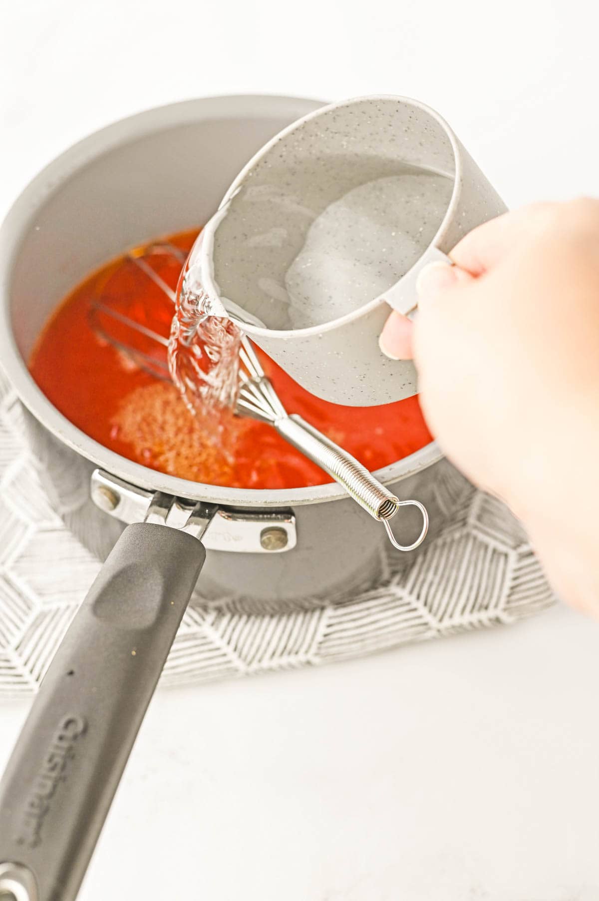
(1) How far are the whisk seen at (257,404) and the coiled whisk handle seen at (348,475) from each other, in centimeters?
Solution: 7.7 centimeters
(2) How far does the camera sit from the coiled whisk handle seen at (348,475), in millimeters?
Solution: 475 millimeters
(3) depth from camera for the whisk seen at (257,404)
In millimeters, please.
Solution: 540 millimeters
